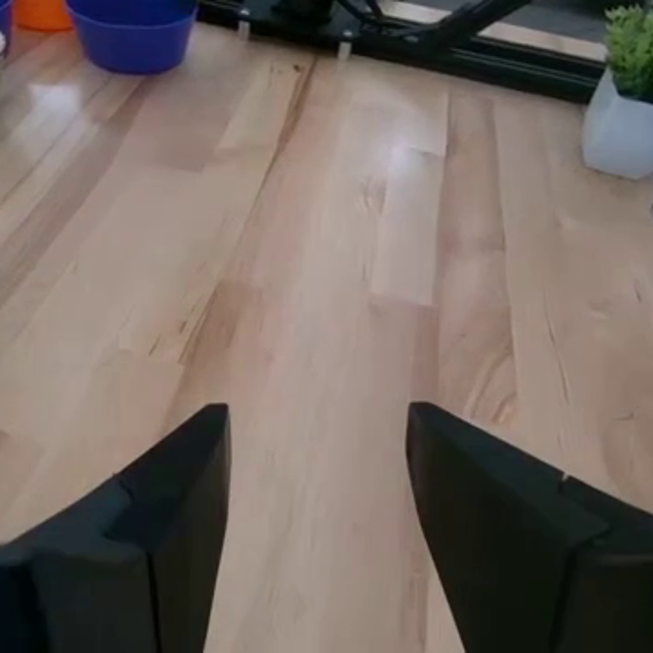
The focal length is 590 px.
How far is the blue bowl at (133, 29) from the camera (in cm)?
52.5
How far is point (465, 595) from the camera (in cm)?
8.2
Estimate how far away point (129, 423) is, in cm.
30.1
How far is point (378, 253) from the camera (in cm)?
41.5
